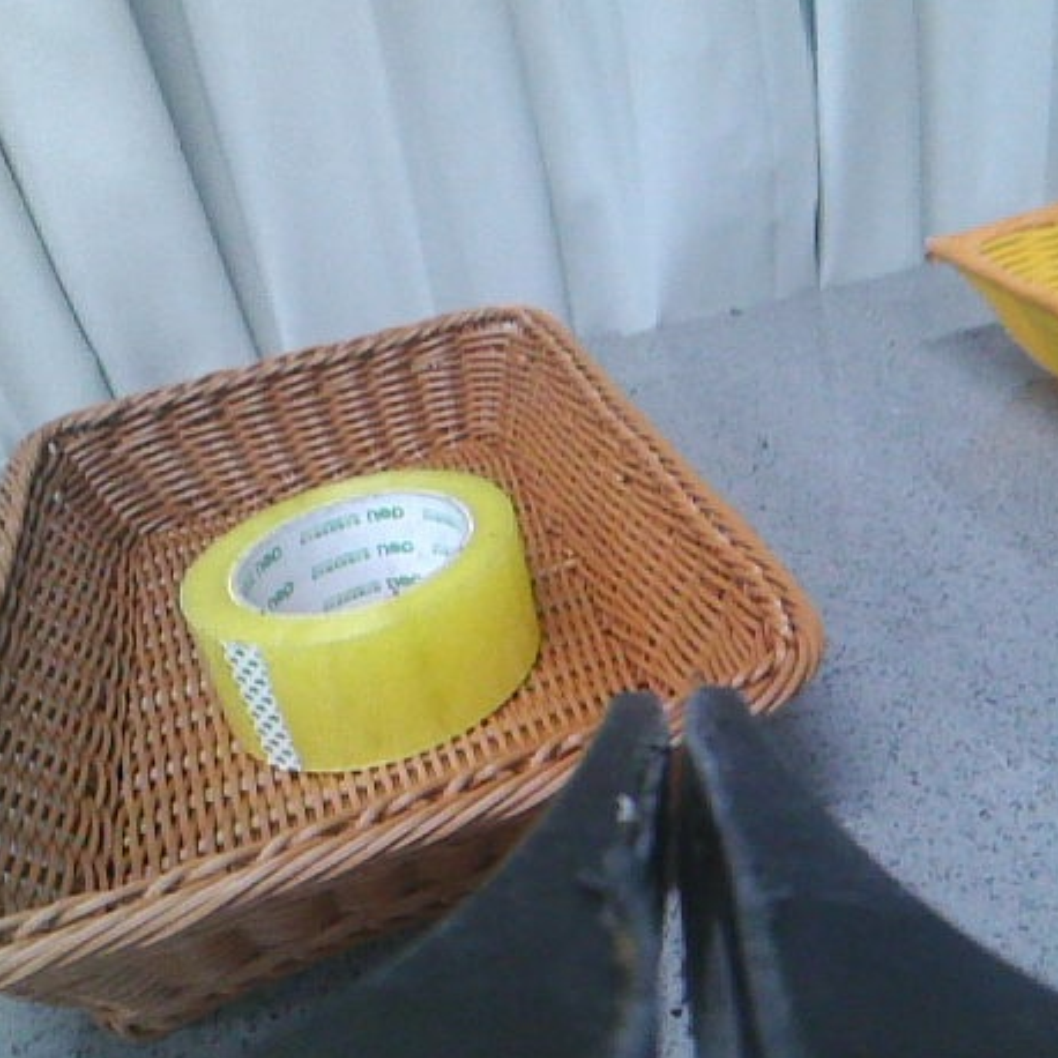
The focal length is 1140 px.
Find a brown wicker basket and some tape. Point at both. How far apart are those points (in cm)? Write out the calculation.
Brown wicker basket: pixel (142, 909), depth ≈ 24.8 cm
Tape: pixel (363, 620), depth ≈ 33.9 cm
Gap across the image ≈ 5.8 cm
Depth gap = 33.9 - 24.8 = 9.1 cm
Straight-line distance = √(gap across the image² + depth gap²) = √(5.8² + 9.1²) = 10.8 cm
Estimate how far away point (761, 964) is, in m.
0.063
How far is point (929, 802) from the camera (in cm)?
33.6
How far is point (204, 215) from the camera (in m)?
0.606
